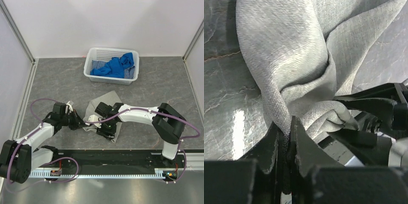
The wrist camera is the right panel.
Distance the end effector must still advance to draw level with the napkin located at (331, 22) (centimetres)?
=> 11.2 cm
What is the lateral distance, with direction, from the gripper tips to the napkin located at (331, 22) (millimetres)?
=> Right by 43 mm
